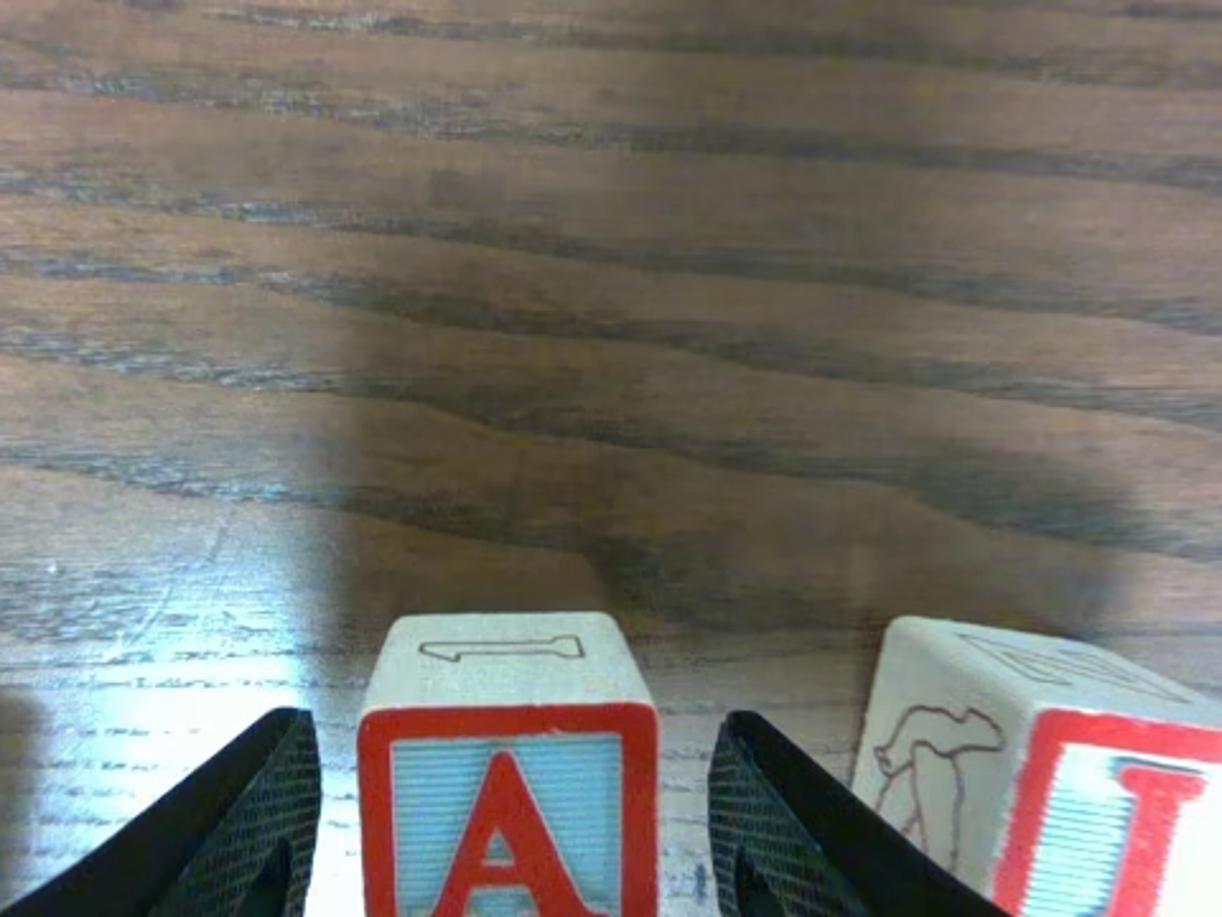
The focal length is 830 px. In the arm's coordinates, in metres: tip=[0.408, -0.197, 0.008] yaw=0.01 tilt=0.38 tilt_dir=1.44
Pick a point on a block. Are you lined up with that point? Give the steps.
Block: pixel (507, 775)
Going straight down, the gripper lands at: (499, 751)
Offset right in the image ≈ 0.000 m
Offset up in the image ≈ 0.004 m
Image right, in the arm's axes = (cos(yaw), sin(yaw)) = (cos(0.01), sin(0.01)) = (1.000, 0.010)
Image up, in the arm's axes = (-sin(yaw), cos(yaw)) = (-0.010, 1.000)
Move = offset right × image right + offset up × image up = 0.000 × (1.000, 0.010) + 0.004 × (-0.010, 1.000) = (0.000, 0.004) m
Target = tip + move = (0.408, -0.197) + (0.000, 0.004) = (0.408, -0.193) m
Distance to move = √(0.000² + 0.004²) = 0.004 m
Lined up (within 0.02 m)? 0.004 < 0.02, so yes
